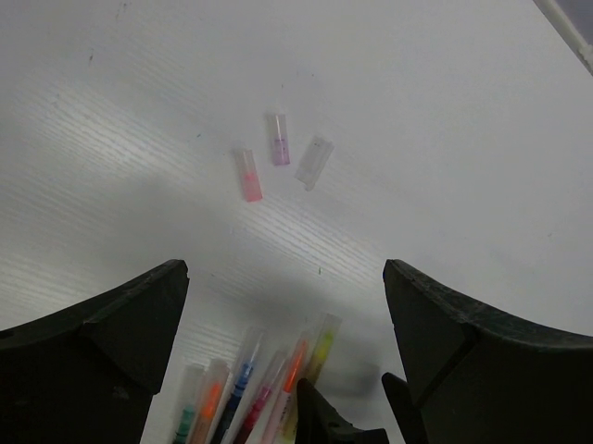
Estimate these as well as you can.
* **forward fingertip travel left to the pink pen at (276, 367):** 1.9 cm.
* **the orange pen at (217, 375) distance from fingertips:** 18.0 cm.
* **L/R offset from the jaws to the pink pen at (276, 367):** 1.3 cm left.
